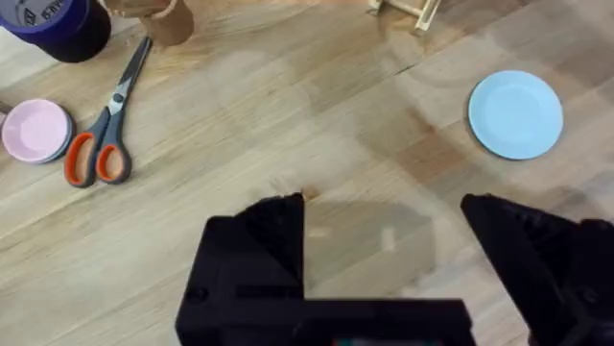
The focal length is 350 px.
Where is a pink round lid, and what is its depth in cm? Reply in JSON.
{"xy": [35, 130], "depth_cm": 43.5}
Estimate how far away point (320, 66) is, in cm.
45.4
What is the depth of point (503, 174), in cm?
42.7
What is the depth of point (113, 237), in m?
0.421
